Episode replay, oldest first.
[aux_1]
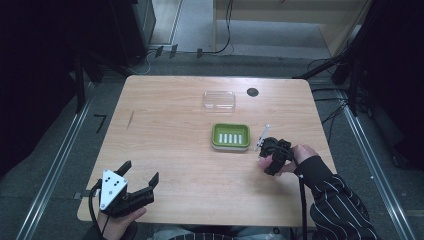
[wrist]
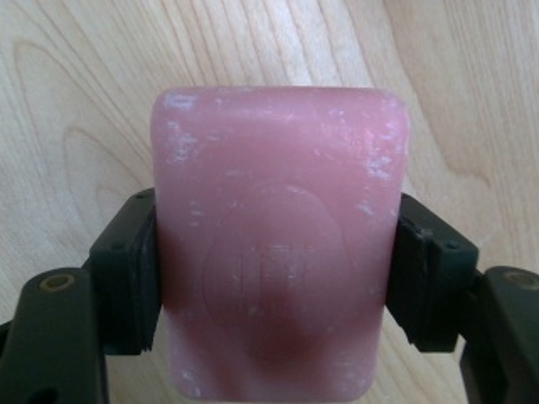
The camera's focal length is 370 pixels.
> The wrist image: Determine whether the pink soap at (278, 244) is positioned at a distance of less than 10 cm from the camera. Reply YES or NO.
YES
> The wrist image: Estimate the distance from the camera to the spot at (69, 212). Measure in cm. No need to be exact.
12 cm
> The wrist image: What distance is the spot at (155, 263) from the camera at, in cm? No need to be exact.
7 cm
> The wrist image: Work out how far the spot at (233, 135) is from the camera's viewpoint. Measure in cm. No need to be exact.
6 cm
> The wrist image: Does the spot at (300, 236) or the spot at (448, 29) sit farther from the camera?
the spot at (448, 29)
